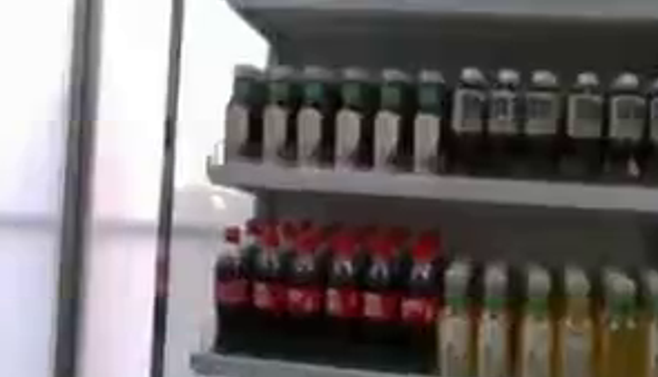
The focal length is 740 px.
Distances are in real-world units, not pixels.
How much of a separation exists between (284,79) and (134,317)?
1.015 meters

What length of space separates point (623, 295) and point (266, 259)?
2.118 feet

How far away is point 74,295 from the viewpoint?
7.060ft

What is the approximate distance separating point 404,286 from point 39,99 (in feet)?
4.512

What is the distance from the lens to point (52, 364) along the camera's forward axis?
2153mm

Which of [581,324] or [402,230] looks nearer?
[581,324]

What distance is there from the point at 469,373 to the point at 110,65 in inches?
55.65

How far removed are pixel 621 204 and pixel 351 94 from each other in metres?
0.528

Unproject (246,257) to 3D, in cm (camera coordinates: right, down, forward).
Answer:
(-15.0, 13.0, 139.6)

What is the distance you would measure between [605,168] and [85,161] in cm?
147.0

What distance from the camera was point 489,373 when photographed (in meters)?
1.262

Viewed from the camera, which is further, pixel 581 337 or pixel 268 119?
pixel 268 119

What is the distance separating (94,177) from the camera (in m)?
2.173

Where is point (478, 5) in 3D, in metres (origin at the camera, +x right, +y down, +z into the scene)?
(0.274, -0.332, 1.332)

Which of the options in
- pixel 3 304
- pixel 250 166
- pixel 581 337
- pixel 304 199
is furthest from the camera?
pixel 3 304

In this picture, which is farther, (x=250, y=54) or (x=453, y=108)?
(x=250, y=54)

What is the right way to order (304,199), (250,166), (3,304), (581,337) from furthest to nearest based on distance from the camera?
(3,304), (304,199), (250,166), (581,337)

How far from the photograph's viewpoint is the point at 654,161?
4.172ft

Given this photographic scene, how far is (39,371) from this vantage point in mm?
2171

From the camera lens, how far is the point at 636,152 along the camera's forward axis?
1278 millimetres

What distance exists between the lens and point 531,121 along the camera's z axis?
1.306 metres

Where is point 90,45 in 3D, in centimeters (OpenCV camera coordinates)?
(-66.2, -39.9, 217.1)

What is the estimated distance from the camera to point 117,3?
7.120 ft
